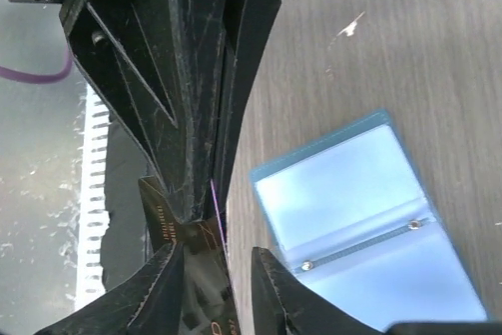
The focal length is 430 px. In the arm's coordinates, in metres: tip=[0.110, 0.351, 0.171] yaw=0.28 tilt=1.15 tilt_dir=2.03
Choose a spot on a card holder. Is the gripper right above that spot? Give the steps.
Card holder: pixel (367, 252)
Spot straight below the gripper: (216, 254)
Error right in the picture ≈ 0.045 m
Error up in the picture ≈ 0.015 m
Picture right, in the arm's axes = (cos(yaw), sin(yaw)) = (cos(0.28), sin(0.28)) = (0.961, 0.276)
Picture up, in the arm's axes = (-sin(yaw), cos(yaw)) = (-0.276, 0.961)
Move = error right × picture right + error up × picture up = 0.045 × (0.961, 0.276) + 0.015 × (-0.276, 0.961) = (0.039, 0.027) m
Goal = tip + move = (0.110, 0.351) + (0.039, 0.027) = (0.149, 0.378) m
Length of the move = √(0.039² + 0.027²) = 0.047 m
Lined up (within 0.02 m)? 0.047 ≥ 0.02, so no
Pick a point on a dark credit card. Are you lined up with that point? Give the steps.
Dark credit card: pixel (209, 328)
Spot straight below the gripper: (216, 254)
Error right in the picture ≈ -0.011 m
Error up in the picture ≈ -0.026 m
Picture right, in the arm's axes = (cos(yaw), sin(yaw)) = (cos(0.28), sin(0.28)) = (0.961, 0.276)
Picture up, in the arm's axes = (-sin(yaw), cos(yaw)) = (-0.276, 0.961)
Move = error right × picture right + error up × picture up = -0.011 × (0.961, 0.276) + (-0.026) × (-0.276, 0.961) = (-0.003, -0.028) m
Goal = tip + move = (0.110, 0.351) + (-0.003, -0.028) = (0.107, 0.323) m
Length of the move = √((-0.003)² + (-0.028)²) = 0.028 m
Lined up (within 0.02 m)? 0.028 ≥ 0.02, so no
